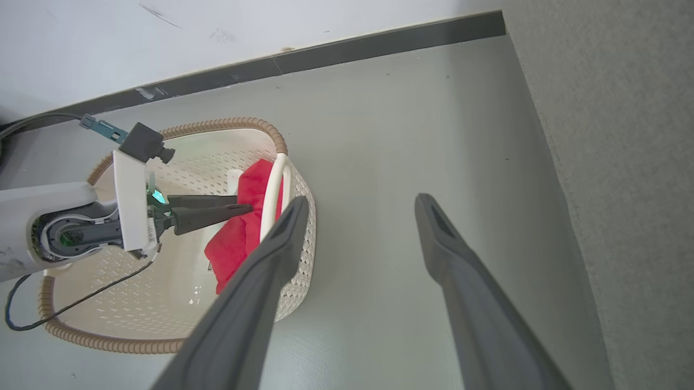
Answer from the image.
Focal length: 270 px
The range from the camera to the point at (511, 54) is 42.9 centimeters.
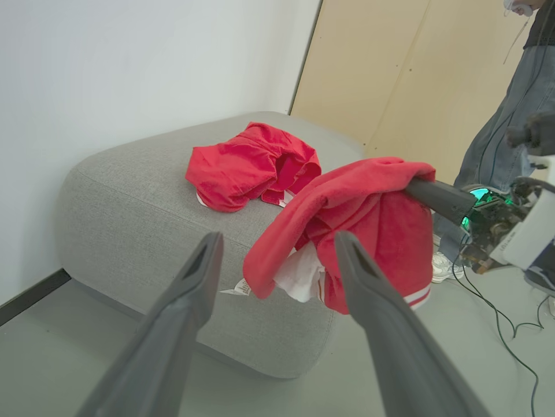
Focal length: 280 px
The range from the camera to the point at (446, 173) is 152.4 centimeters.
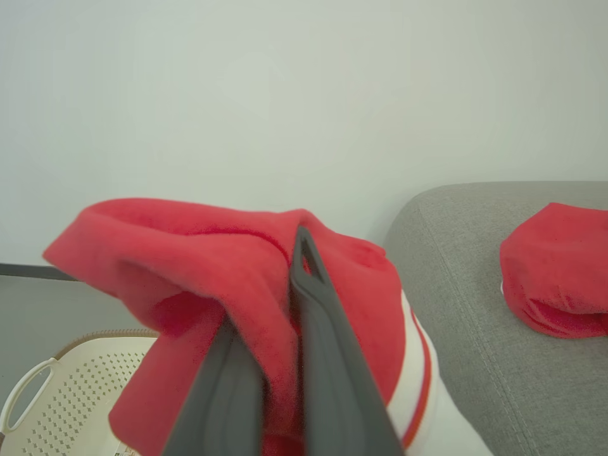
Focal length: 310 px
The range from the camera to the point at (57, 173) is 58.1 centimeters.
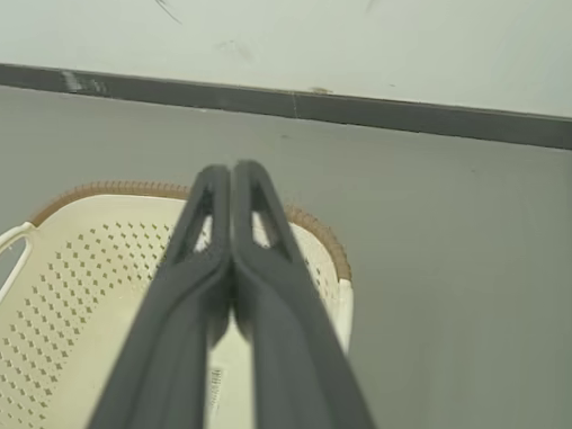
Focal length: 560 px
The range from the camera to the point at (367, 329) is 53.0 centimeters.
